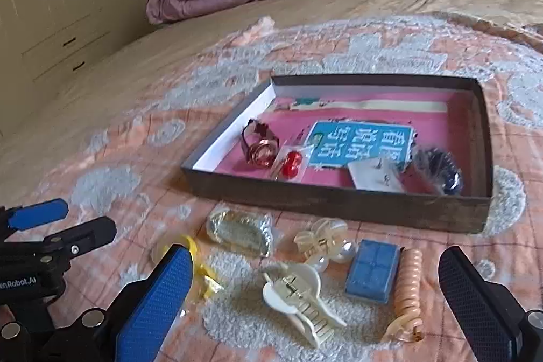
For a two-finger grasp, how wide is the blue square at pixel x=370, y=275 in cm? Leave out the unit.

3.2

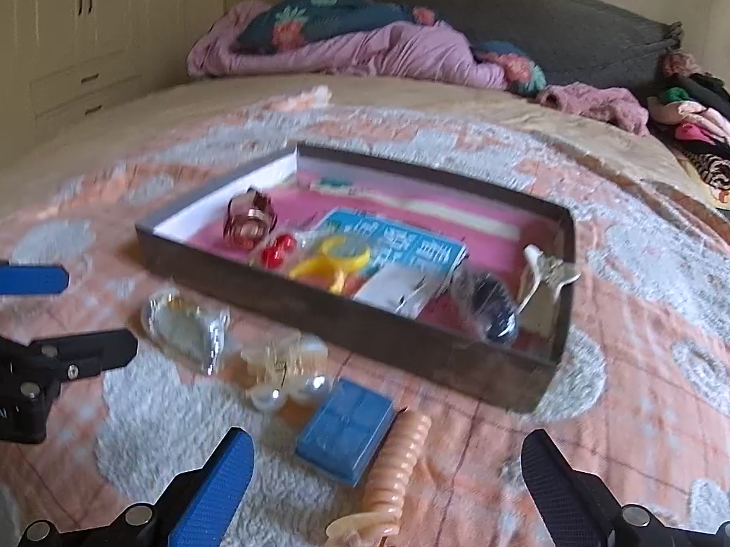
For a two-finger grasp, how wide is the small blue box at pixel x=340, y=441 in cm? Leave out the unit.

3.2

